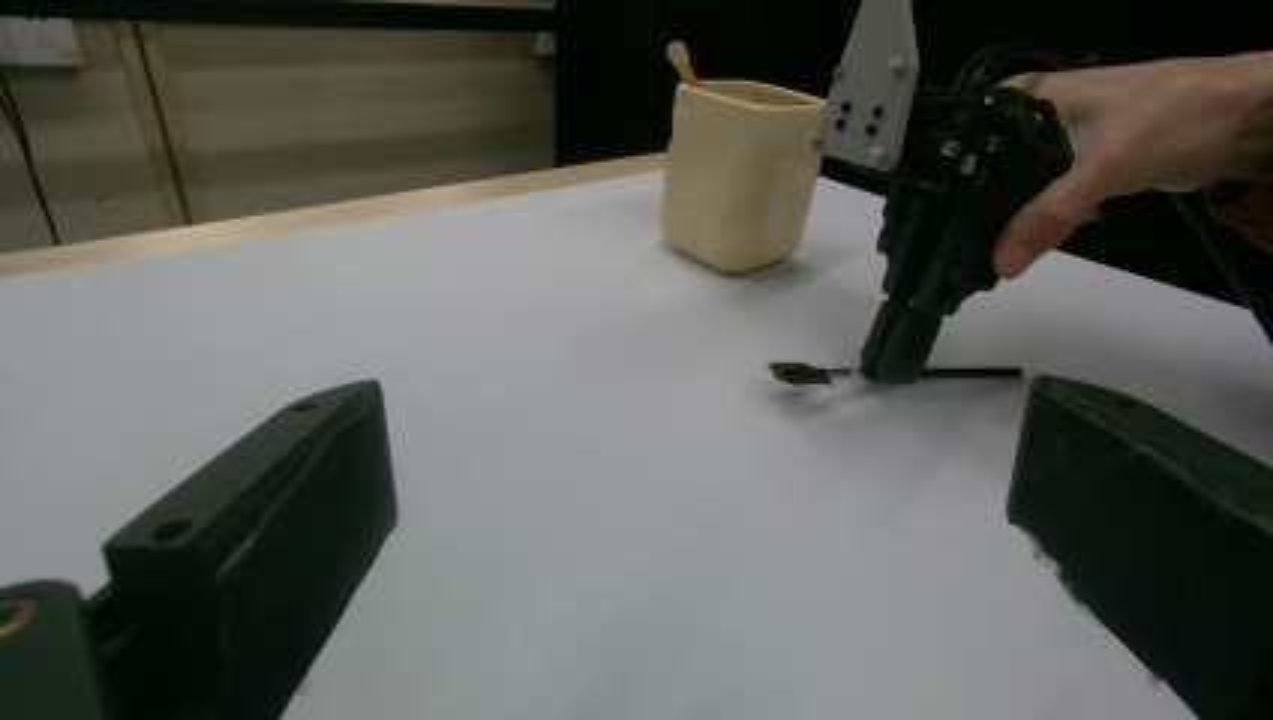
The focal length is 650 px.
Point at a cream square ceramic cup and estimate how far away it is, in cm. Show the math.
Position in the image: (746, 160)
Edges: (668, 168), (811, 186)
Size in pixels = sqrt((811 - 668)^2 + (186 - 168)^2) = 144 px
Physical size: about 9.4 cm
Depth = focal length * physical size / size in pixels = 650 * 9.4 / 144 = 42.4 cm
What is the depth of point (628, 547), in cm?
22.9
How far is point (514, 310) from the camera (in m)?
0.366
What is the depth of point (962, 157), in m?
0.271
